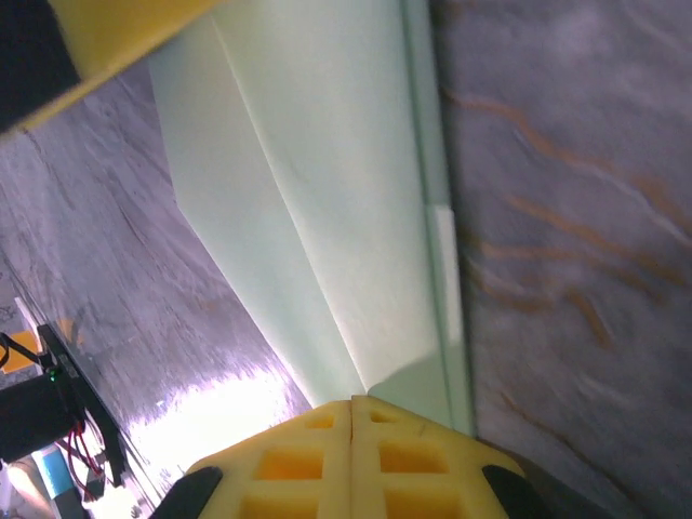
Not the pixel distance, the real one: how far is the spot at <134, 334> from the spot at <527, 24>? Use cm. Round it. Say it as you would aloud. Twenty-two centimetres
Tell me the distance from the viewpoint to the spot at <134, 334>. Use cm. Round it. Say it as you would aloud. Twenty-one centimetres
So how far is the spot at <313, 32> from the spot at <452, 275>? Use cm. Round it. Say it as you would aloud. Five centimetres
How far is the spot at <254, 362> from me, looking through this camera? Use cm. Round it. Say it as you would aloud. Thirteen centimetres
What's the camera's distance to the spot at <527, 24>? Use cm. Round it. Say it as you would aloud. Five centimetres
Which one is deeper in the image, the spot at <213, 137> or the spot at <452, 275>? The spot at <213, 137>
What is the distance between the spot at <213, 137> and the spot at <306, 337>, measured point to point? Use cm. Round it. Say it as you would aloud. Six centimetres
